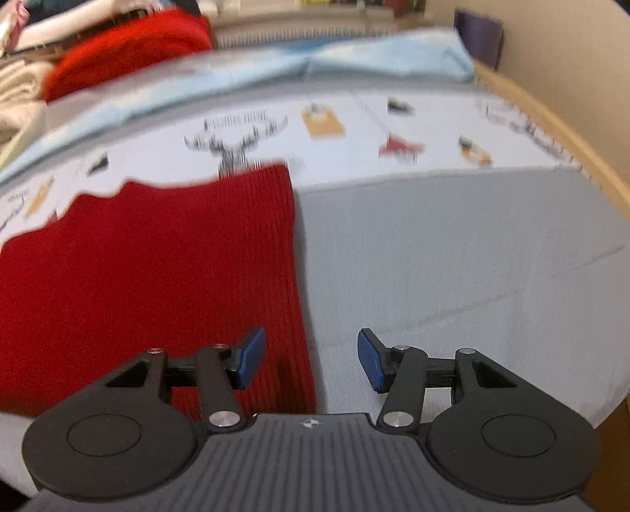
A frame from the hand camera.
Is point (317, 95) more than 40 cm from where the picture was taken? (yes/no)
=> yes
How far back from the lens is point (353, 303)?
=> 27.2 cm
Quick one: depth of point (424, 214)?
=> 33.6 cm
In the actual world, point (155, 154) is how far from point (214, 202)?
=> 25.4 cm
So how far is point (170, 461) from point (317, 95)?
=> 63.3 cm
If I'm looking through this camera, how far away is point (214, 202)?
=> 30.9 cm
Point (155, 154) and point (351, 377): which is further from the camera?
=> point (155, 154)
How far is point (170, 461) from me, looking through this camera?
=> 4.1 cm
